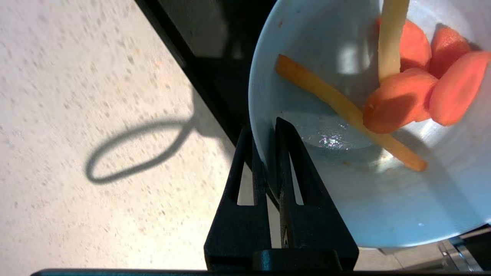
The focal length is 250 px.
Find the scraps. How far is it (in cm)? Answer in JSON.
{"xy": [399, 103], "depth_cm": 11.9}
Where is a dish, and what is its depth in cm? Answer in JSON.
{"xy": [383, 207], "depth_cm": 13.8}
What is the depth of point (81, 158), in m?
0.196
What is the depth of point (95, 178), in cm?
20.4
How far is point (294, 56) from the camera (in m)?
0.132
